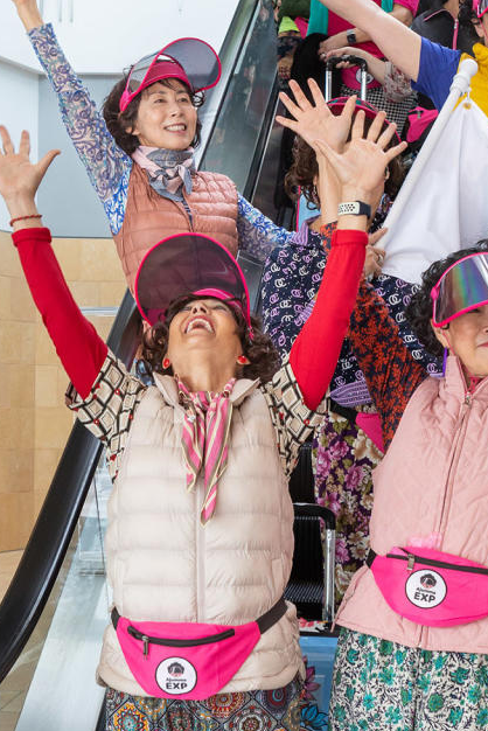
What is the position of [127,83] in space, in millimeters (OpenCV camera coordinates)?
(-283, -689, 3409)

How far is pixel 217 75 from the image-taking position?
3528 millimetres

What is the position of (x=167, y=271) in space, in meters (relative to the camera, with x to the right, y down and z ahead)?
(-0.15, -0.18, 2.65)

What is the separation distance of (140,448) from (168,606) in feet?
1.01

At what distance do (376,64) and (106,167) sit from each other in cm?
135

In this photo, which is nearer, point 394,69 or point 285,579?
point 285,579

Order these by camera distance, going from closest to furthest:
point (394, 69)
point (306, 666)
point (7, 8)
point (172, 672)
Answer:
point (172, 672)
point (306, 666)
point (394, 69)
point (7, 8)

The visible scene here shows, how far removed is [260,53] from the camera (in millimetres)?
6066

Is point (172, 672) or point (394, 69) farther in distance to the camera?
point (394, 69)

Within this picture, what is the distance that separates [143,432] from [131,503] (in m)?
0.14

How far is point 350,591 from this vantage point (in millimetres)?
2615

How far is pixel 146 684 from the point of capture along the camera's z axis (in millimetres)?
2429

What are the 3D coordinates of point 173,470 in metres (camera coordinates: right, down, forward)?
(-0.13, 0.20, 2.51)

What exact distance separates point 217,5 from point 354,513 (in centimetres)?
1025

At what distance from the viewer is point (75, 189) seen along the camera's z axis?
42.8 ft

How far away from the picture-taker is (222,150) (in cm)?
533

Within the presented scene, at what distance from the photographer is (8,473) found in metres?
12.0

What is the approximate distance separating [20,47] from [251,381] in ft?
33.5

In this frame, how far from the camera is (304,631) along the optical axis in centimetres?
326

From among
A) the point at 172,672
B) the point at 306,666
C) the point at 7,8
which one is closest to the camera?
the point at 172,672

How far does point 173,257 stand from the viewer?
2.65 metres

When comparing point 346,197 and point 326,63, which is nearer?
point 346,197

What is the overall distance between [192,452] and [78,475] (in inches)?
22.8
